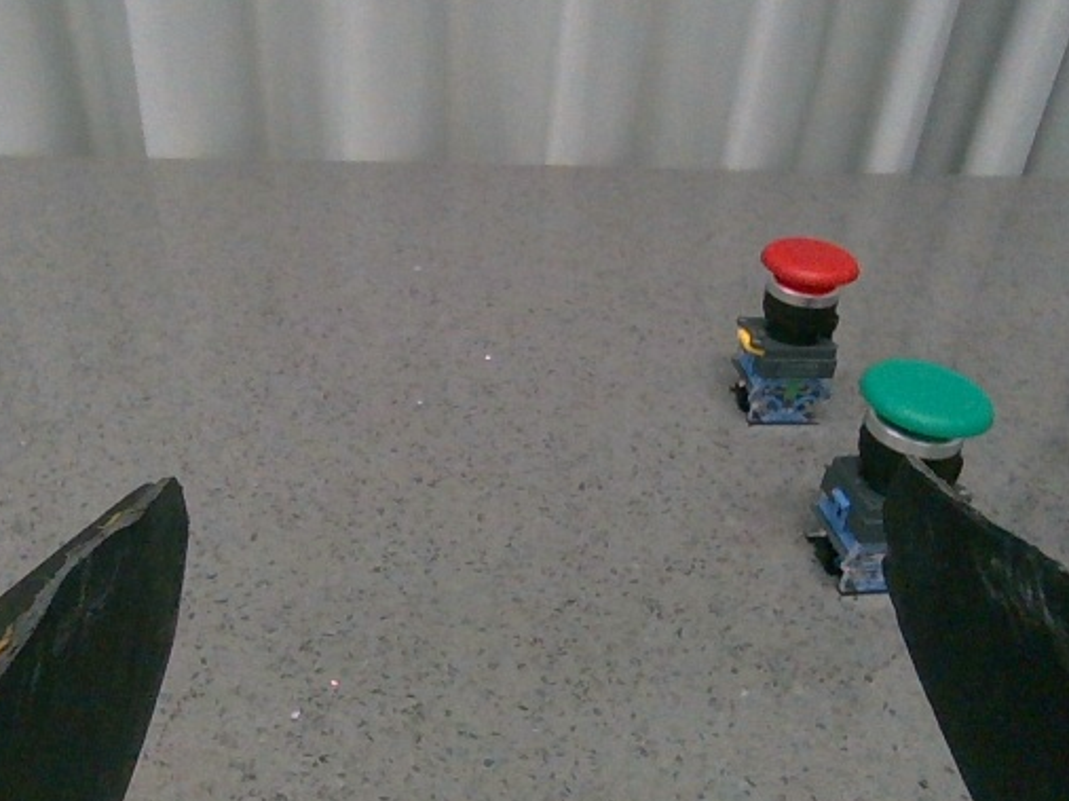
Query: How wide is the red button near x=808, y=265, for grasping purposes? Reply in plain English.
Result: Roughly 0.037 m.
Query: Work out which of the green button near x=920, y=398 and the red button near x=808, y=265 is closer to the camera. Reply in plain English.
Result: Looks like the green button.
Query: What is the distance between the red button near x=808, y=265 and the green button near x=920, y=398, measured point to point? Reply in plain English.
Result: I get 0.090 m.
